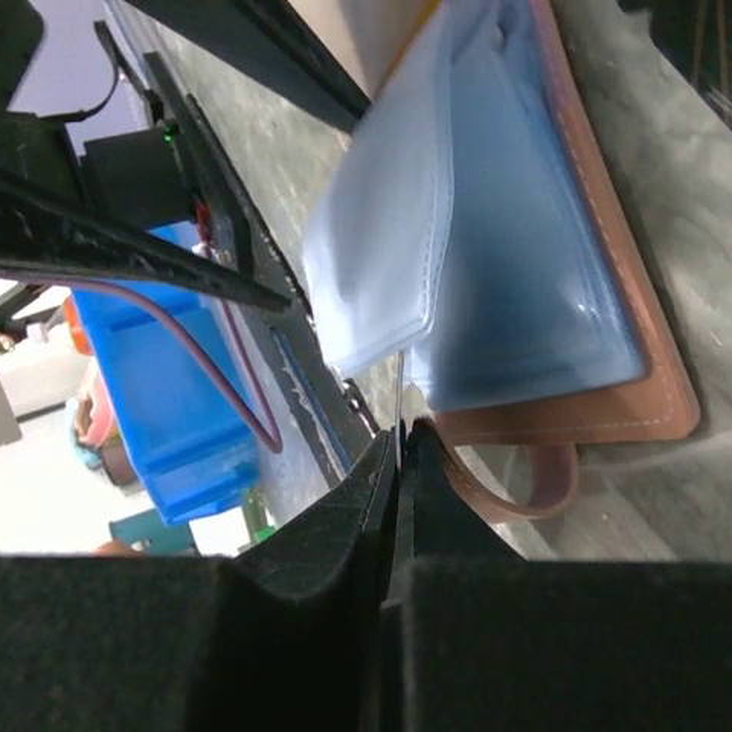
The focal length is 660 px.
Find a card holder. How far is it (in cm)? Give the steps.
Position in the image: (505, 296)
Endpoints: (392, 78), (499, 403)
Size in pixels = √((499 - 392)² + (403 - 78)²) = 342 px
Real size ≈ 7.3 cm
Distance = focal length × real size / size in pixels = 660 × 7.3 / 342 = 14.1 cm
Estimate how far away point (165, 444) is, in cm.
60.1
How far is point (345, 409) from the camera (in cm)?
32.1
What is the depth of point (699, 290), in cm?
10.3
